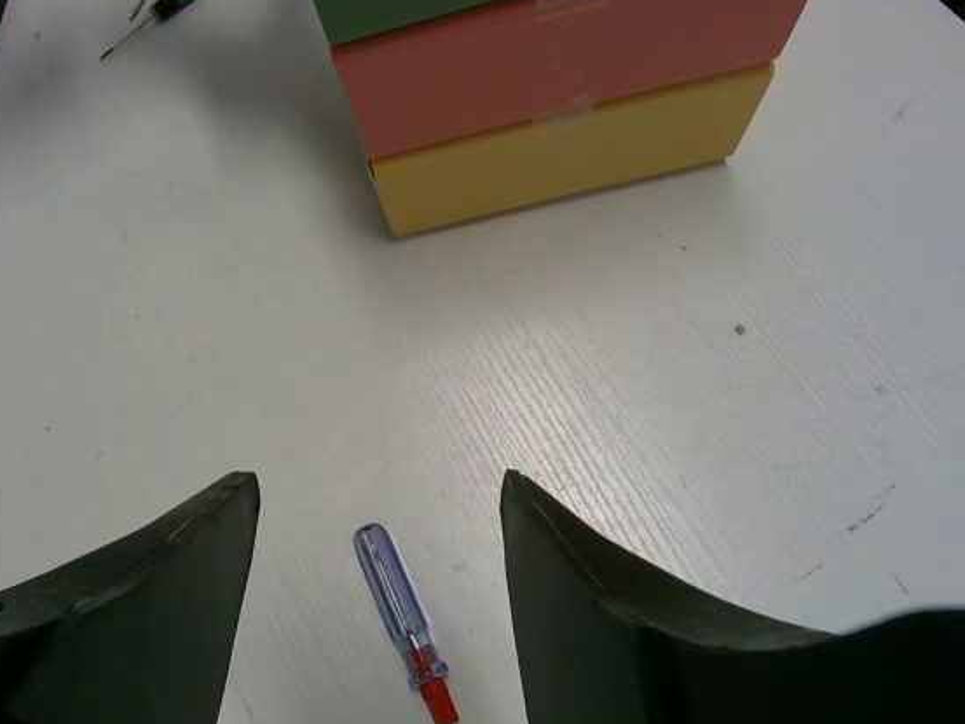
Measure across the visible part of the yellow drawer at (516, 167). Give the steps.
Actual size ≈ 19.7 cm
Endpoints: (381, 200), (756, 109)
Size in pixels = √((756 − 381)² + (200 − 109)²) = 386 px
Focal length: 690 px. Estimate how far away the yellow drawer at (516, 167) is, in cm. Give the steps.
Depth = focal length × actual size ÷ size in pixels = 690 × 19.7 ÷ 386 = 35.2 cm
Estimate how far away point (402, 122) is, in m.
0.314
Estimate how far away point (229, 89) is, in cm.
46.1
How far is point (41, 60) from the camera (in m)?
0.496
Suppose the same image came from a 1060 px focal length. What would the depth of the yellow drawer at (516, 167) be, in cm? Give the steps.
Depth = focal length × actual size ÷ size in pixels = 1060 × 19.7 ÷ 386 = 54.1 cm
